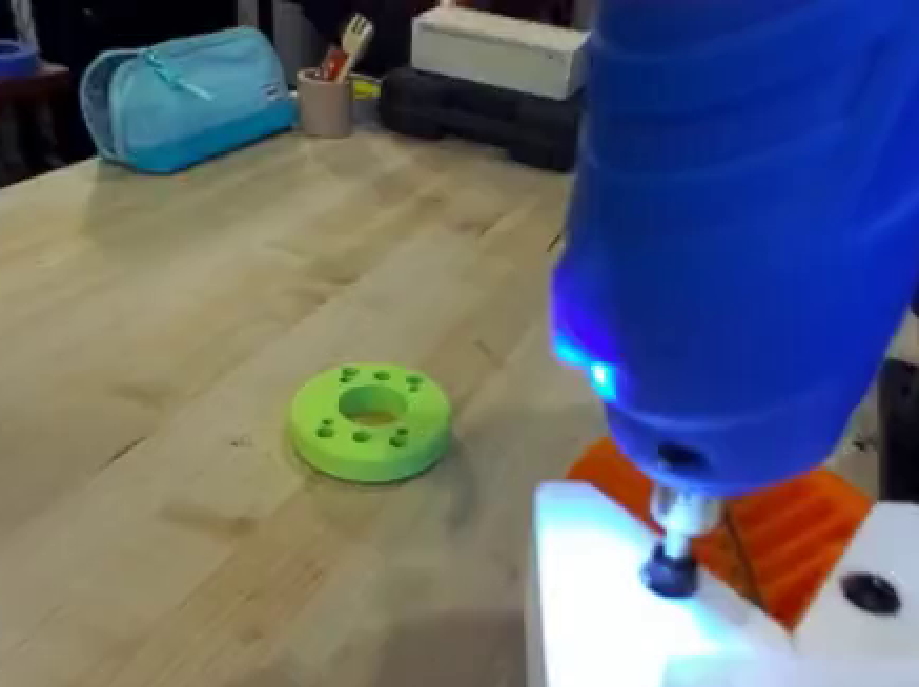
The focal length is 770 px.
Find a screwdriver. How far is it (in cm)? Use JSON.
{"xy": [758, 232], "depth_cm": 8.1}
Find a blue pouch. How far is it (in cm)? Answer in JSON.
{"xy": [188, 95], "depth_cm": 70.4}
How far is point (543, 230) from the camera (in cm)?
70.6
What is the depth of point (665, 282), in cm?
8.7
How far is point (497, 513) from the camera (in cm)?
40.3
